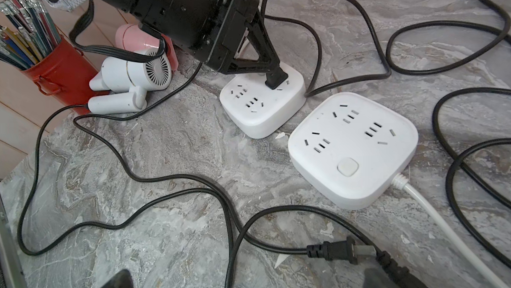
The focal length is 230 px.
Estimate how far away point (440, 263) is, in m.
0.180
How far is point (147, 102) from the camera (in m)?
0.431
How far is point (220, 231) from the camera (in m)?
0.254
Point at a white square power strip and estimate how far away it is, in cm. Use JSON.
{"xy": [354, 142], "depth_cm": 22.1}
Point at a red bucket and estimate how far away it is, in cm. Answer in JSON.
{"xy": [61, 74], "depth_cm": 42.5}
